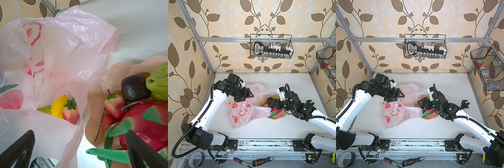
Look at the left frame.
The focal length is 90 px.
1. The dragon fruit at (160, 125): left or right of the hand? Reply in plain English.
To reach the dragon fruit at (160, 125), the hand has to go right.
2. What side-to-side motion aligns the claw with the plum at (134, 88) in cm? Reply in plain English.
Laterally, the plum at (134, 88) lies away from the gripper tips by 12.0 centimetres right.
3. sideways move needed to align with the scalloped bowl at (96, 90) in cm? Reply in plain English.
Compared with the fingertips, the scalloped bowl at (96, 90) sits off to the side by 5.0 centimetres right.
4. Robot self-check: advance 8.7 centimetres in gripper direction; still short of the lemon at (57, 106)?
Yes
